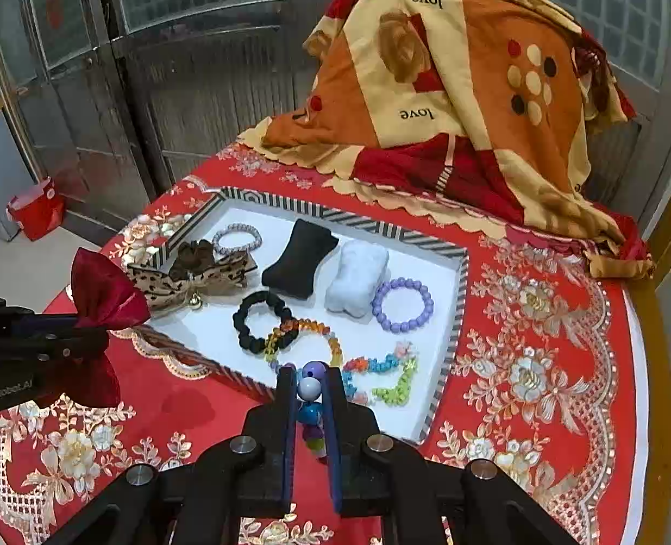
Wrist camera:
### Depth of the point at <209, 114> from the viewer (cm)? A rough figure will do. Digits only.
92

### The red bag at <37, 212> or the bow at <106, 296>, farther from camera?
red bag

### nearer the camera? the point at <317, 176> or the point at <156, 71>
point at <317, 176>

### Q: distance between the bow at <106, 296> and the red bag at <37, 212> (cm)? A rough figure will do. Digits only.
247

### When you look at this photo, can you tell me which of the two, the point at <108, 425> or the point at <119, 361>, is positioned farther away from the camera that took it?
point at <119, 361>

